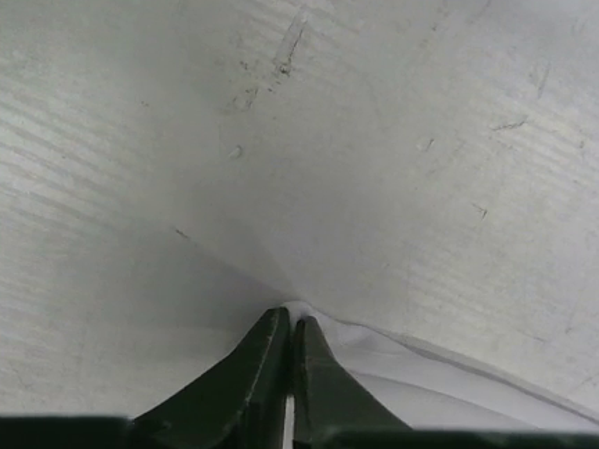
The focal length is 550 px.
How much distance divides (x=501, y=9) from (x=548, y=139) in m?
0.037

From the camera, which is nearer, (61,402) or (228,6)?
(228,6)

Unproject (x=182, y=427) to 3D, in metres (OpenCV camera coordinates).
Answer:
(-0.016, 0.027, 0.072)

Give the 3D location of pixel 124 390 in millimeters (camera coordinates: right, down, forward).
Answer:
(-49, 47, 151)

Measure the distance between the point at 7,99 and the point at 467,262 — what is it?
0.121 metres

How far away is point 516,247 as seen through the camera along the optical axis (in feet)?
0.510

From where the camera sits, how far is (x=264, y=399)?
0.289 ft

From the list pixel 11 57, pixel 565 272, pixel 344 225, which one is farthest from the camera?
pixel 565 272

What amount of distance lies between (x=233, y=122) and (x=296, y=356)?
0.181ft

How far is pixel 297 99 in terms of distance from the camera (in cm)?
12.7

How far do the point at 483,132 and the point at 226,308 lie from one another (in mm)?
81

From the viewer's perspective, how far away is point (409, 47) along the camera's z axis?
5.01 inches

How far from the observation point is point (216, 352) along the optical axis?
0.496ft

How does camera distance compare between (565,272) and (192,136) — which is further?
(565,272)

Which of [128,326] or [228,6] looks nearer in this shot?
[228,6]

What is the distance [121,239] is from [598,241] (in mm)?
135

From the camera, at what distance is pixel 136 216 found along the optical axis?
131 mm

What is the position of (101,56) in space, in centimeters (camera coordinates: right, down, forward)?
(-4.1, -3.5, 11.6)

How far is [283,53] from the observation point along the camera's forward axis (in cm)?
12.3

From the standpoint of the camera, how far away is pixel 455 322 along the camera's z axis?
0.162 metres

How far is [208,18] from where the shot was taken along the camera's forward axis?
4.61 inches

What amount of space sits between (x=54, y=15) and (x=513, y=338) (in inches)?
5.99

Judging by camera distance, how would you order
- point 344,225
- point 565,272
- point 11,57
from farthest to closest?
point 565,272
point 344,225
point 11,57
